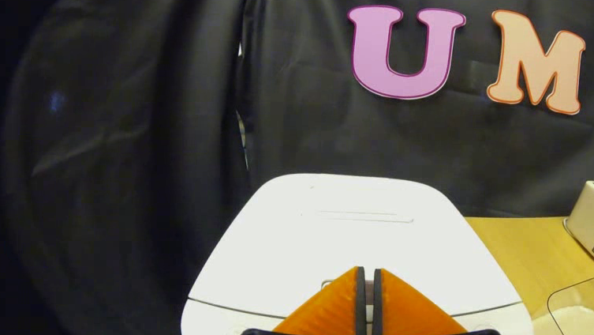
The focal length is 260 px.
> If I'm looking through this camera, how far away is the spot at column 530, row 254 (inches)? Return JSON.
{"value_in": 13.3}
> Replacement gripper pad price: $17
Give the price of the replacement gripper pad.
The replacement gripper pad costs $17.
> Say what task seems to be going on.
The gripper is positioned over a white object, but the exact task isn't clear from the photo.
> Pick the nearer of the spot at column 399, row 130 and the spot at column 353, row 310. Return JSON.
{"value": "spot at column 353, row 310"}
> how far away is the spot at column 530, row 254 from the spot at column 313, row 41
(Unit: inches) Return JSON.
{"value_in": 32.4}
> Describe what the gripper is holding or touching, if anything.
The gripper doesn't appear to be holding anything, though its fingertips are close to the white surface.
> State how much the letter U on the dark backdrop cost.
Can't tell from the photo.
